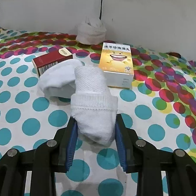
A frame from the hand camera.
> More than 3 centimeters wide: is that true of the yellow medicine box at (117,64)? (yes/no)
Yes
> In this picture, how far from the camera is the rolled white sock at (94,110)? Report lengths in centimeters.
Close to 10.7 centimeters.
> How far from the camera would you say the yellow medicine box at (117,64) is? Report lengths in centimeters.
Looks like 19.2 centimeters.
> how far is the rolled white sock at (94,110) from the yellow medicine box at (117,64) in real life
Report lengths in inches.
I get 4.1 inches.
